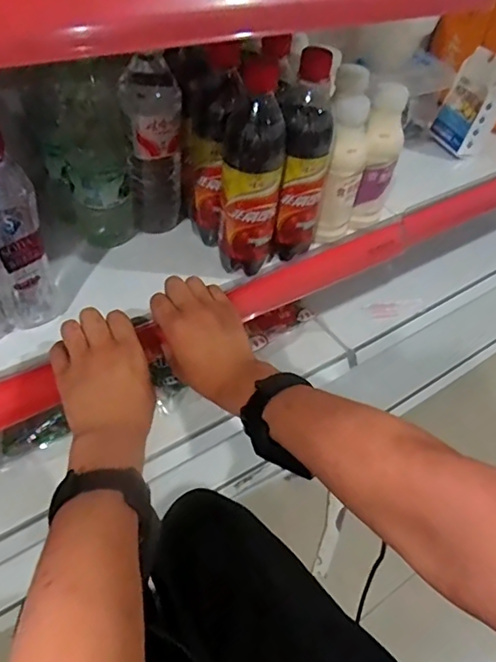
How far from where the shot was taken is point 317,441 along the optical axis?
36.1 centimetres

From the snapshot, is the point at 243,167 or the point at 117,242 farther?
the point at 117,242

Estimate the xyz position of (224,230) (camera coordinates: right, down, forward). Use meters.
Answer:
(-0.026, -0.111, 0.562)

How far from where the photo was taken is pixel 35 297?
1.626 feet

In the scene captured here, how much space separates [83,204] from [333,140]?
28.3cm

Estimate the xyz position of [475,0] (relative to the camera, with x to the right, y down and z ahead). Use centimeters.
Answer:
(21.5, -31.1, 47.9)

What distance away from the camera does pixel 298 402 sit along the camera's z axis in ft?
1.30

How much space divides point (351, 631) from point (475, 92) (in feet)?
2.45

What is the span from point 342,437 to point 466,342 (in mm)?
1329

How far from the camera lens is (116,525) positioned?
32.6cm

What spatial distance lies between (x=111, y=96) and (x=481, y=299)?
133.0cm

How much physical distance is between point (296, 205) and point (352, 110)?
113mm

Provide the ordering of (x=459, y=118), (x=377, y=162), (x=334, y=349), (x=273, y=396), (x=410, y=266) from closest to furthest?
1. (x=273, y=396)
2. (x=377, y=162)
3. (x=459, y=118)
4. (x=334, y=349)
5. (x=410, y=266)

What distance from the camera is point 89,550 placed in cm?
28.3

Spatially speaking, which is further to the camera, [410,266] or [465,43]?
[410,266]

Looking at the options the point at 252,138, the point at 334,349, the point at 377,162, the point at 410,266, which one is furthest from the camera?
the point at 410,266

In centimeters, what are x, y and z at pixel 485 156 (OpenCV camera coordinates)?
(39.6, -29.1, 84.9)

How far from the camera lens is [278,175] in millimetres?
515

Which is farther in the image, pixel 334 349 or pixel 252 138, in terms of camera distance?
pixel 334 349

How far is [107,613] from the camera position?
0.829 feet

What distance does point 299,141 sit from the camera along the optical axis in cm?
51.8

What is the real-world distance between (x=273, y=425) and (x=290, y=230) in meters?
0.26

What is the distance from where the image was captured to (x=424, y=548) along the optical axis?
0.929ft
